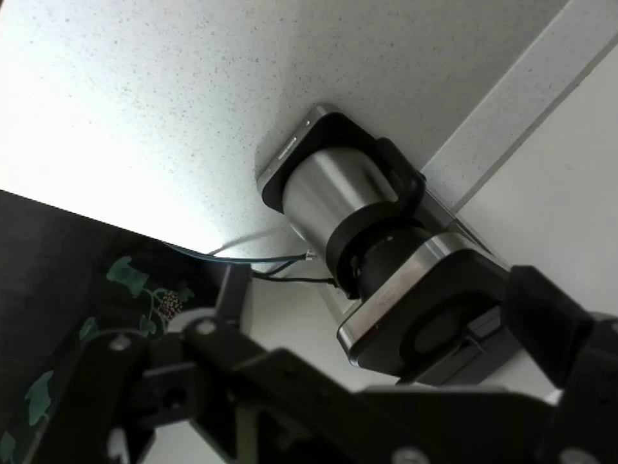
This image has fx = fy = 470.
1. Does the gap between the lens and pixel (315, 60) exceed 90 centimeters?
No
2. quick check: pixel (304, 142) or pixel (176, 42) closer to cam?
Pixel (176, 42)
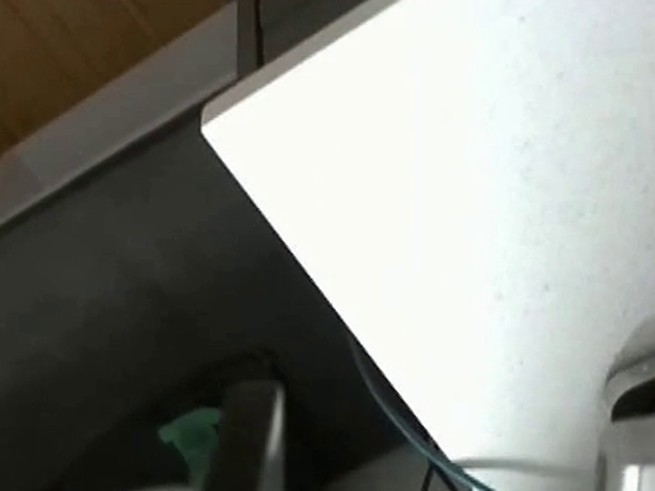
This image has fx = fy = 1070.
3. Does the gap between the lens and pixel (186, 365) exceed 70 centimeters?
Yes
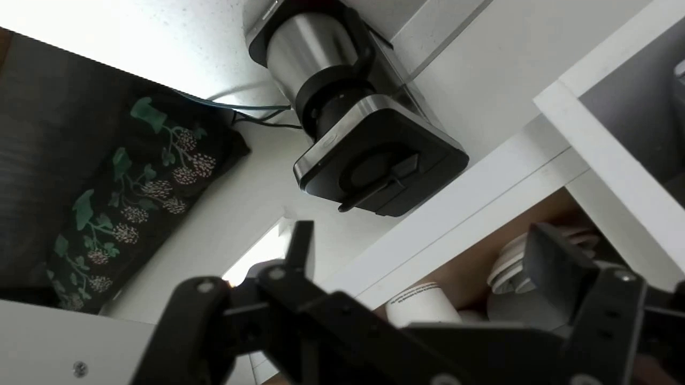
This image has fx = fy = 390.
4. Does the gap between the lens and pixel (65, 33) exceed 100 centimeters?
No
